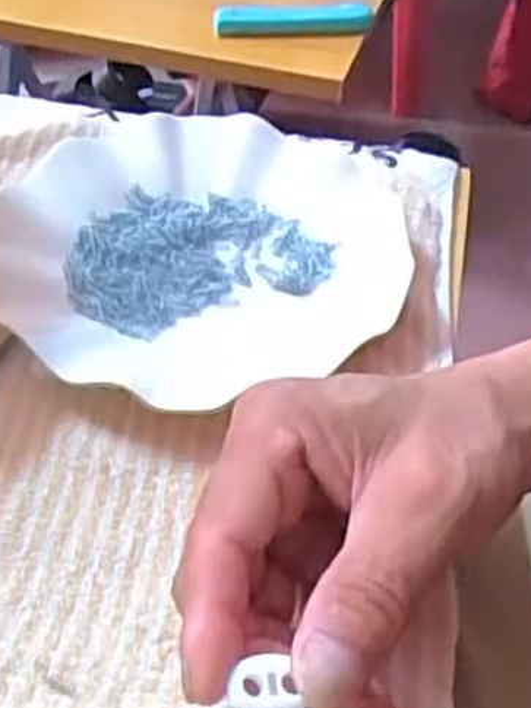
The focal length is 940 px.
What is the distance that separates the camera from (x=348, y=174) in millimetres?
456

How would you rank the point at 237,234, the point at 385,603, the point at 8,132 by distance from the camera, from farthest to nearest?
the point at 8,132 > the point at 237,234 > the point at 385,603

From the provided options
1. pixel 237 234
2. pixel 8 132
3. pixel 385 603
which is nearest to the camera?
pixel 385 603

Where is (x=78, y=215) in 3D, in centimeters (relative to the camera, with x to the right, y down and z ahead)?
(-8.9, -6.5, 43.6)

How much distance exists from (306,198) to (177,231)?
65 millimetres

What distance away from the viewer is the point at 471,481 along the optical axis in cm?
24.9

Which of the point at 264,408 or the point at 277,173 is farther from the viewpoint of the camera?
the point at 277,173

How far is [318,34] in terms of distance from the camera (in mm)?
597

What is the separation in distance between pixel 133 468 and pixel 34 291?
0.09 metres

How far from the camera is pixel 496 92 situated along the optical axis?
1426 mm

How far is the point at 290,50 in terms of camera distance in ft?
1.94

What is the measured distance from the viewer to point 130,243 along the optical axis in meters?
0.43

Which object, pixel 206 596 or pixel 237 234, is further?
pixel 237 234

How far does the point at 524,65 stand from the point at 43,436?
123.0cm

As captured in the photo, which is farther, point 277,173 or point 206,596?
point 277,173

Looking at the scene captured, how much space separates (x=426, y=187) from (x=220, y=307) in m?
0.14

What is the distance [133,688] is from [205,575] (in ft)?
0.23

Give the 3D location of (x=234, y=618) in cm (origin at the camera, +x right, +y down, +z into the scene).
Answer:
(-0.8, 6.8, 24.4)

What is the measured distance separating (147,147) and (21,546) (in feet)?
0.73

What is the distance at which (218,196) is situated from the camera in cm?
45.3

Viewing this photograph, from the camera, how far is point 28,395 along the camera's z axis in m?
0.38

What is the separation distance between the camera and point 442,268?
44.3cm

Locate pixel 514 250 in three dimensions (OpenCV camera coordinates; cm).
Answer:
(33.9, -14.3, 133.3)
